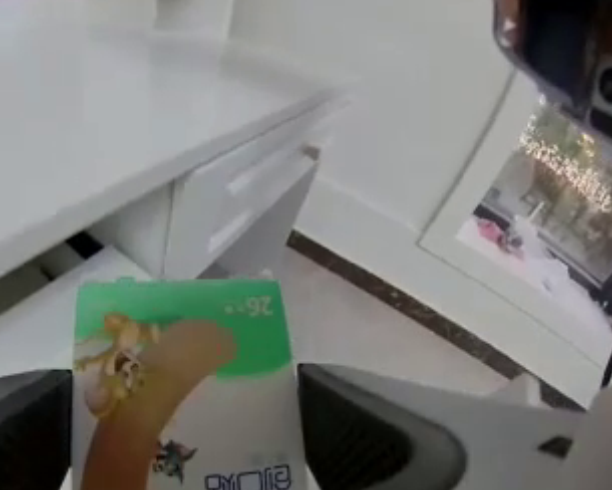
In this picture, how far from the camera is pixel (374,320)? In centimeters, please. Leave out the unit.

116.4

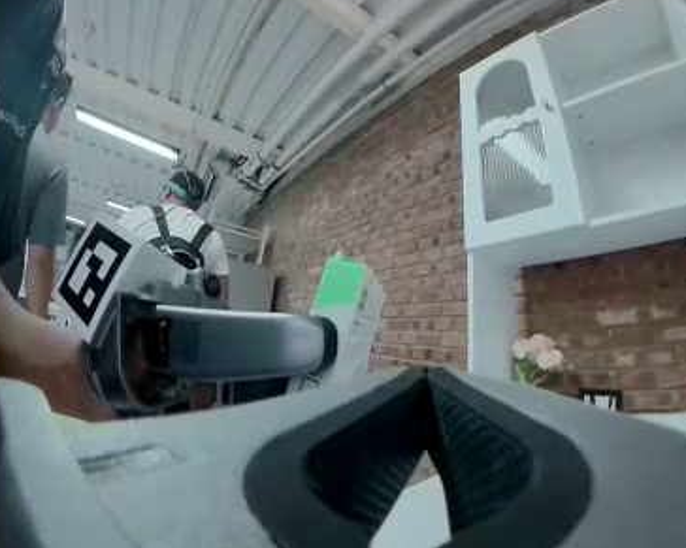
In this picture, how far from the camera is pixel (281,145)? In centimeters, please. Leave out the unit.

256.7

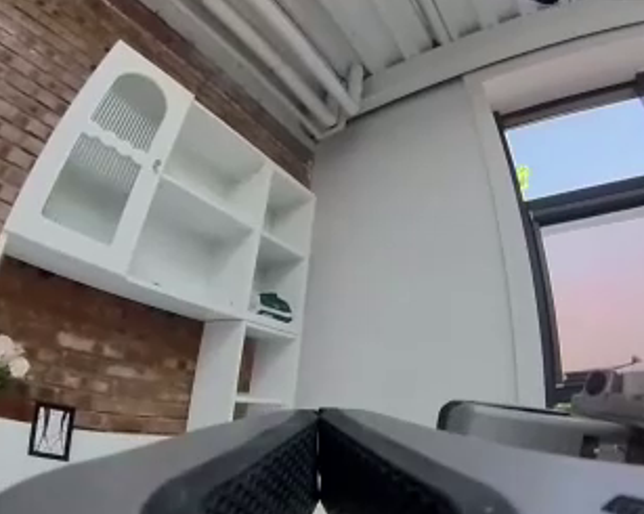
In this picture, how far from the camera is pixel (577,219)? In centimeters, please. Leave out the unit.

132.2

